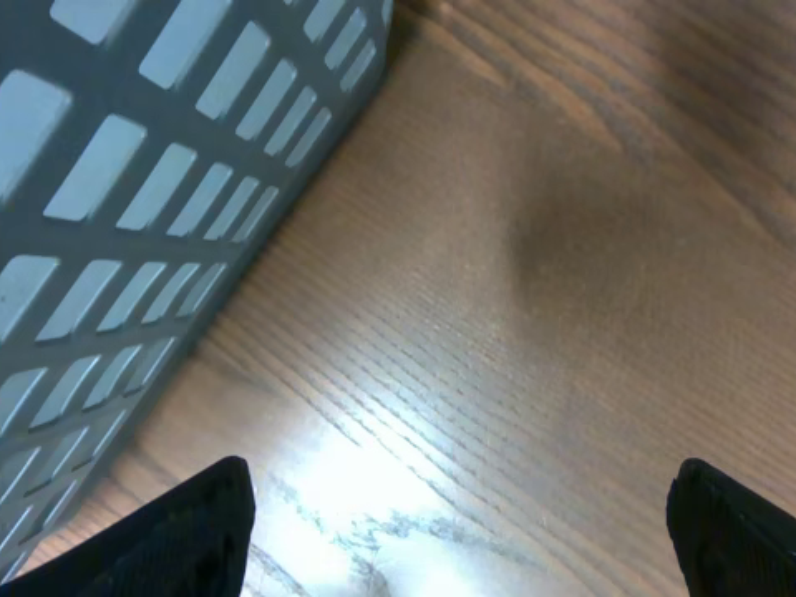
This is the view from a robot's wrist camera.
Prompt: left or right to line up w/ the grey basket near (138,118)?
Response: Left

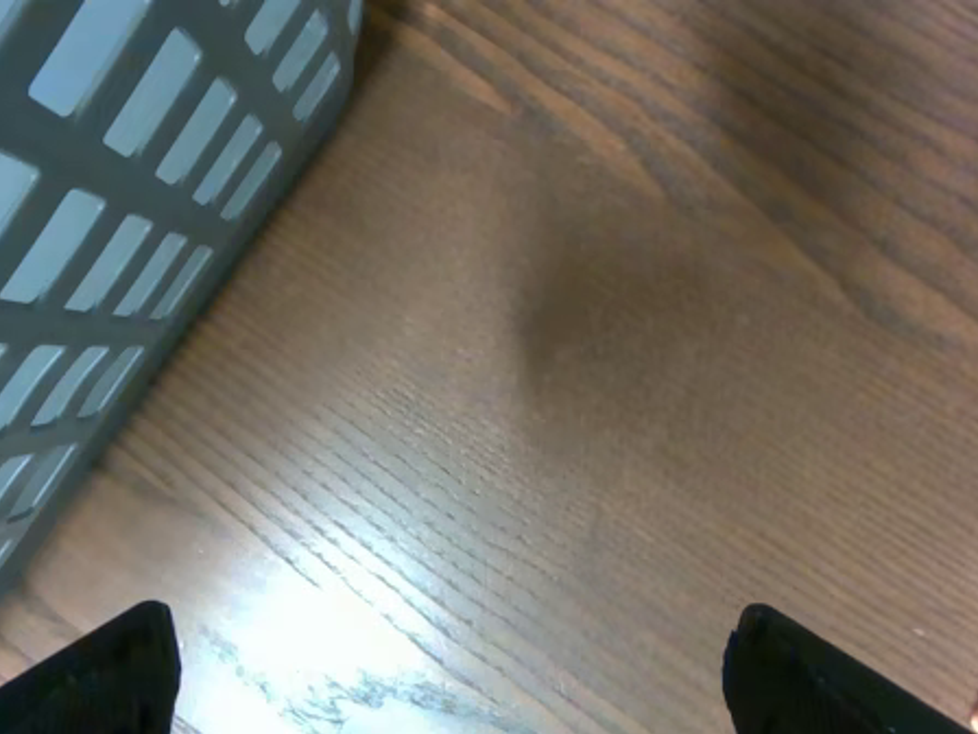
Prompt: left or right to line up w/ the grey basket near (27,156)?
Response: Left

